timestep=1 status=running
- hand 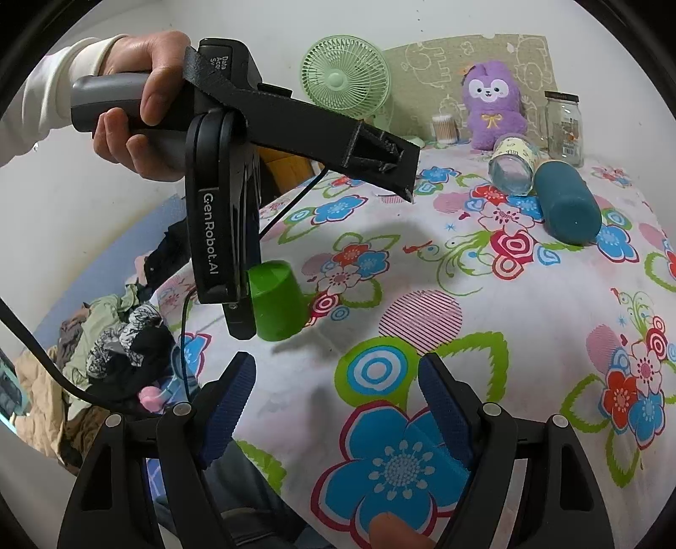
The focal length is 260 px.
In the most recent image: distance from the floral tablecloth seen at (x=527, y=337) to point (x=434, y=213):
19.1 centimeters
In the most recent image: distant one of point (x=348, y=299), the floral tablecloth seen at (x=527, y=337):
point (x=348, y=299)
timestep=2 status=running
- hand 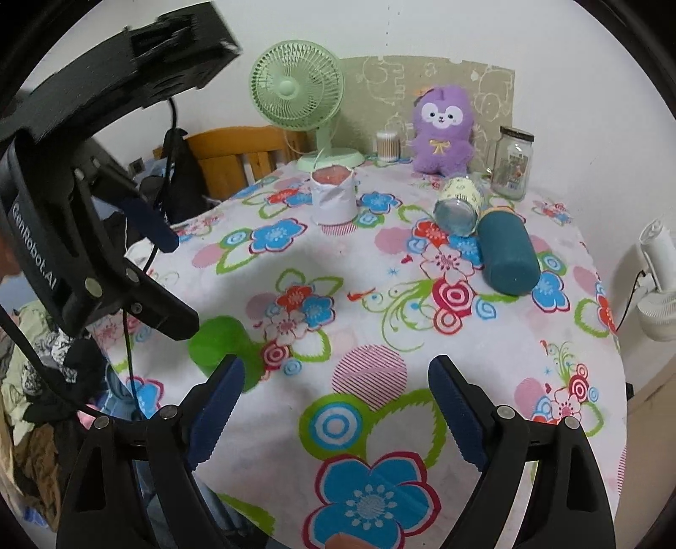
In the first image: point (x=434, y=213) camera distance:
28.1 centimeters
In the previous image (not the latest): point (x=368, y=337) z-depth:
18.0 centimeters
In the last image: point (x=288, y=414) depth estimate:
17.9 centimeters
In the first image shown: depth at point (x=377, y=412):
13.5 centimeters
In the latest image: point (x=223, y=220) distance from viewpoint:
43.2 centimeters
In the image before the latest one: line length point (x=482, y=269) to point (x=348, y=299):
11.6 centimeters
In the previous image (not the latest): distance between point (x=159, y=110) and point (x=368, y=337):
18.5 centimeters
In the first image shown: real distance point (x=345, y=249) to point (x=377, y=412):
18.4 centimeters
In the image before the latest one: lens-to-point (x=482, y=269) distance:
19.0 centimeters
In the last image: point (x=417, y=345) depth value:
21.2 centimeters
